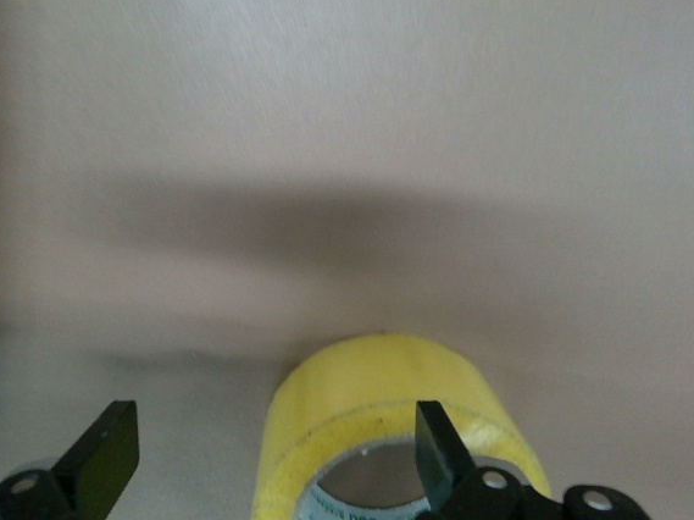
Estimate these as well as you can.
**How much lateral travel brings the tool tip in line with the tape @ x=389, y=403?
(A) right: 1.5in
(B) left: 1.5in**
(A) right: 1.5in

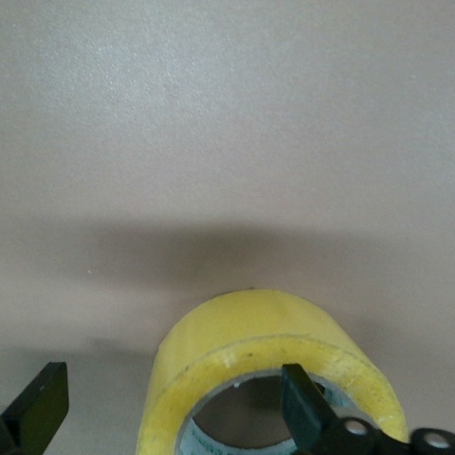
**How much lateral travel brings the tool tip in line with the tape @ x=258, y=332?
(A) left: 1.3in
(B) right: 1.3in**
(B) right: 1.3in

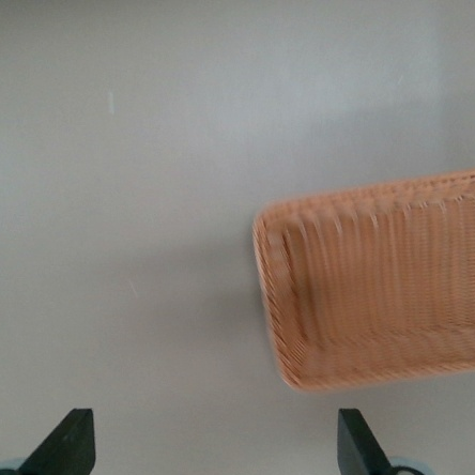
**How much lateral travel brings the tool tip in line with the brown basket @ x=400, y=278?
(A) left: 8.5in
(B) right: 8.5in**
(B) right: 8.5in

